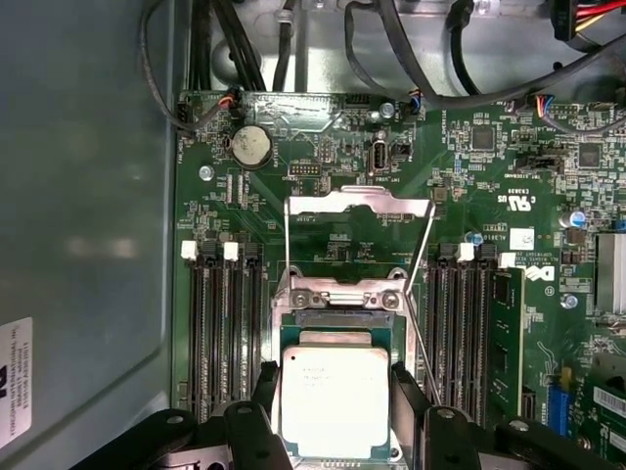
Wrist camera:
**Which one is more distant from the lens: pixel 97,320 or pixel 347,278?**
pixel 347,278

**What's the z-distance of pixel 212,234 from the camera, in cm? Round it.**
about 20 cm

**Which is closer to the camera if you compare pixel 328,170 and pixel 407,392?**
pixel 407,392

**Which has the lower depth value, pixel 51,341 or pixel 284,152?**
pixel 51,341

